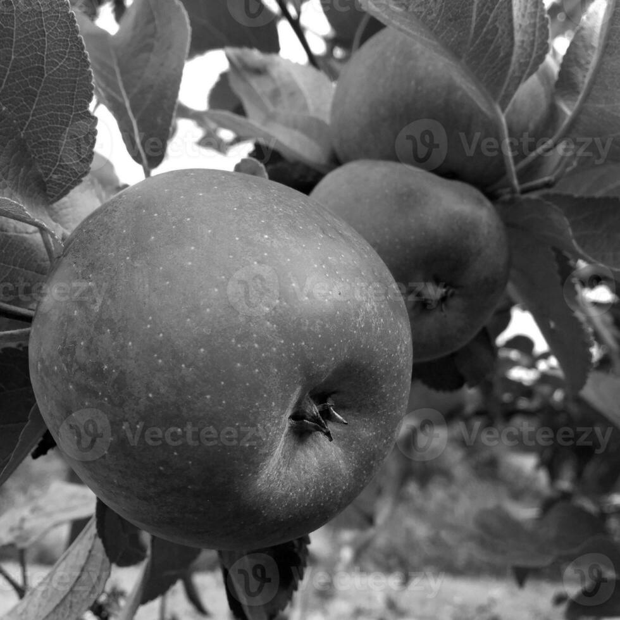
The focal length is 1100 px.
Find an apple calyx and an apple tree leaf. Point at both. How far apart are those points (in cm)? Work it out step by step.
Apple calyx: at (315, 417), depth ≈ 22.9 cm
Apple tree leaf: at (545, 292), depth ≈ 31.6 cm
Gap across the image ≈ 7.2 cm
Depth gap = 31.6 - 22.9 = 8.7 cm
Total distance = sqrt(gap across the image^2 + depth gap^2) = sqrt(7.2^2 + 8.7^2) = 11.3 cm
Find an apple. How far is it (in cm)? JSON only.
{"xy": [222, 359], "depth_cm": 21.1}
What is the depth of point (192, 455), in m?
0.213
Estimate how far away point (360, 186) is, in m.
0.291
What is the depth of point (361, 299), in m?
0.228
